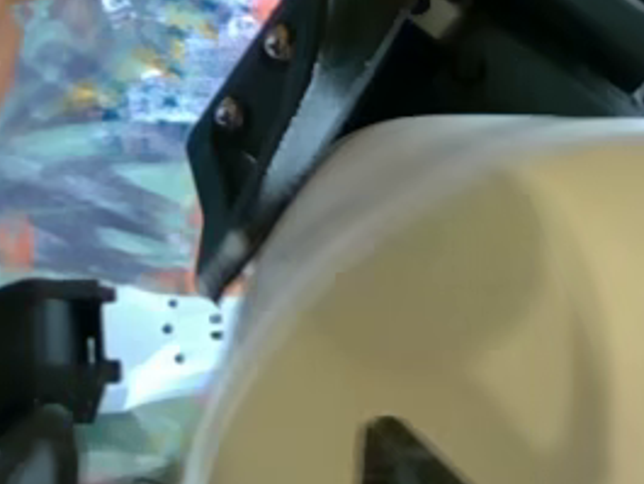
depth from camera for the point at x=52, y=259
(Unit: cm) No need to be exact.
112 centimetres.

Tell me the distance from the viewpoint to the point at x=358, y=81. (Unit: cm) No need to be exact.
15 centimetres.

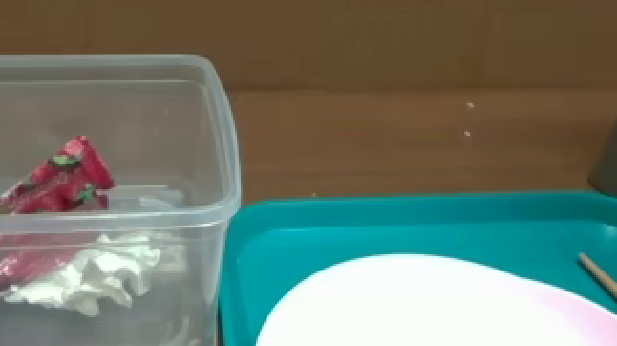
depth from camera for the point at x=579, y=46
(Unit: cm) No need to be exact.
67 centimetres.

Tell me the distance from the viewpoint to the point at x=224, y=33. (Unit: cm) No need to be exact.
59 centimetres.

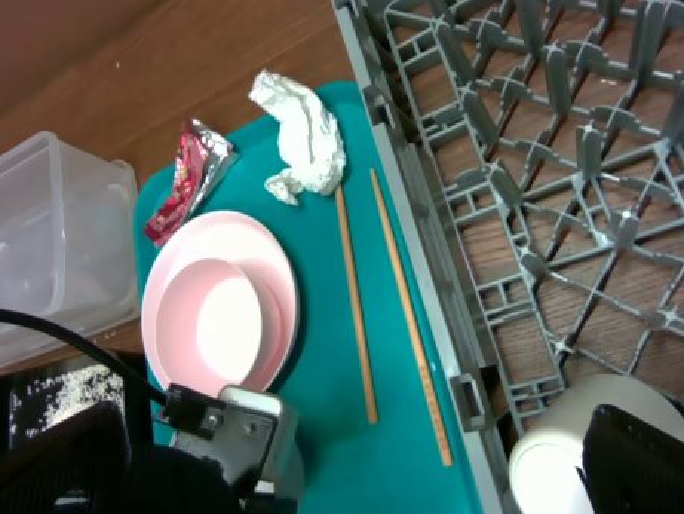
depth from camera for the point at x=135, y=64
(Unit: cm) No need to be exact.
60 centimetres.

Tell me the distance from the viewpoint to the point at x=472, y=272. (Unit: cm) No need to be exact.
36 centimetres.

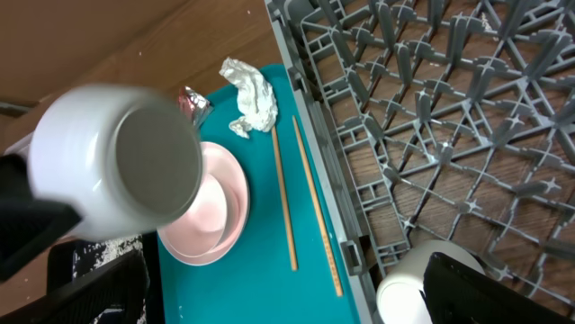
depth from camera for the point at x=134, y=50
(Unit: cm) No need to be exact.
62 centimetres.

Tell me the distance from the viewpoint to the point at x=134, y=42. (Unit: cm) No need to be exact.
62 centimetres.

